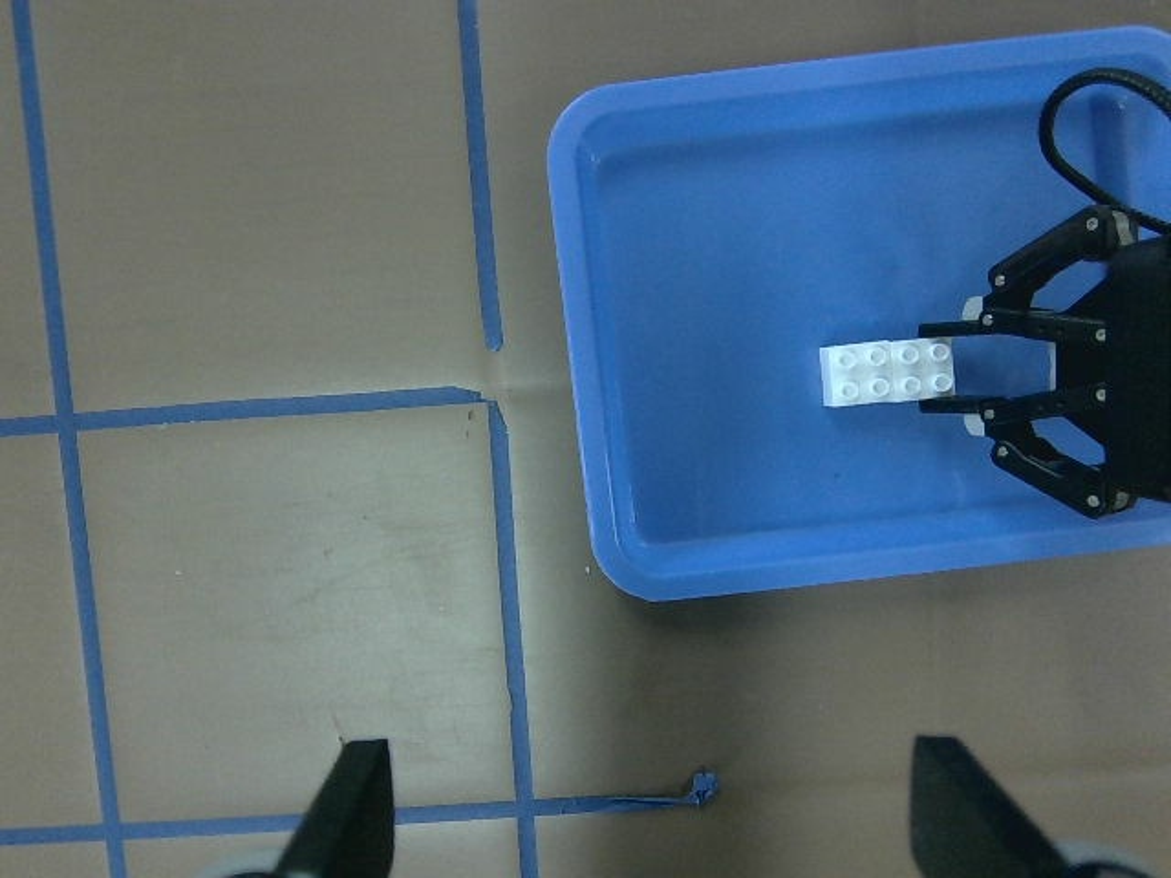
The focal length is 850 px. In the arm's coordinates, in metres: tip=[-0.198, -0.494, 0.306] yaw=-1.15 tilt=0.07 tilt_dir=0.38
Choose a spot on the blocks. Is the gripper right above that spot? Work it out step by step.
Blocks: pixel (888, 372)
Going straight down, the gripper lands at: (617, 530)
Gap right in the image ≈ 0.144 m
Gap up in the image ≈ 0.080 m
Image right, in the arm's axes = (cos(yaw), sin(yaw)) = (cos(-1.15), sin(-1.15)) = (0.408, -0.913)
Image up, in the arm's axes = (-sin(yaw), cos(yaw)) = (0.913, 0.408)
Move = gap right × image right + gap up × image up = 0.144 × (0.408, -0.913) + 0.080 × (0.913, 0.408) = (0.132, -0.099) m
New position = tip + move = (-0.198, -0.494) + (0.132, -0.099) = (-0.066, -0.593) m
Distance to move = √(0.132² + (-0.099)²) = 0.165 m
Lined up (within 0.02 m)? 0.165 ≥ 0.02, so no
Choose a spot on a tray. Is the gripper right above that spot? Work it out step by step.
Tray: pixel (732, 275)
Going straight down, the gripper lands at: (617, 530)
Gap right in the image ≈ 0.066 m
Gap up in the image ≈ 0.136 m
Image right, in the arm's axes = (cos(yaw), sin(yaw)) = (cos(-1.15), sin(-1.15)) = (0.408, -0.913)
Image up, in the arm's axes = (-sin(yaw), cos(yaw)) = (0.913, 0.408)
Move = gap right × image right + gap up × image up = 0.066 × (0.408, -0.913) + 0.136 × (0.913, 0.408) = (0.151, -0.005) m
New position = tip + move = (-0.198, -0.494) + (0.151, -0.005) = (-0.047, -0.499) m
Distance to move = √(0.151² + (-0.005)²) = 0.151 m
Lined up (within 0.02 m)? 0.151 ≥ 0.02, so no
